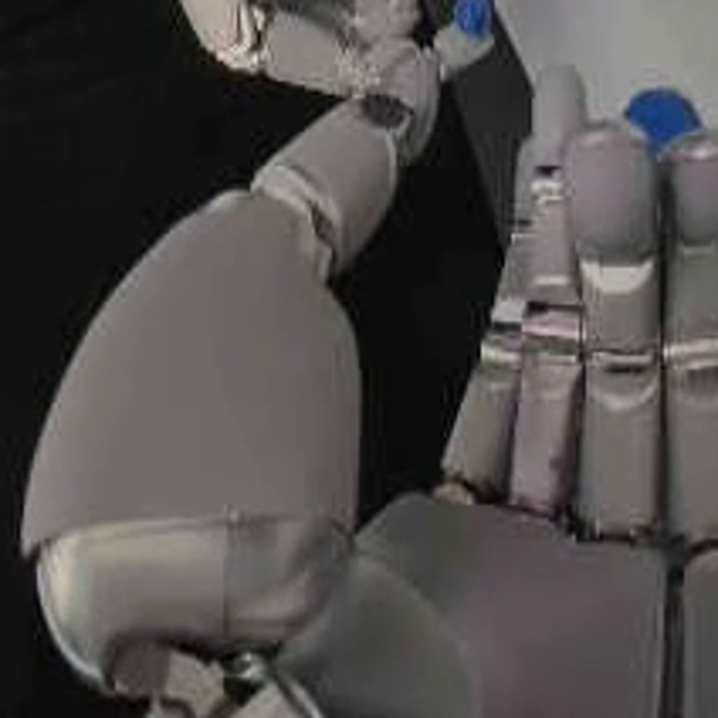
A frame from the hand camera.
Going straight from the surface at (130,49) to the surface at (15,140) covers 367 millimeters.
Relative to the camera, the surface at (668,79) is deeper than the surface at (716,116) by 22 millimeters.
The surface at (22,103) appears at a camera distance of 983 millimeters.
Relative to the camera, the surface at (15,140) sits at a depth of 941 millimeters.
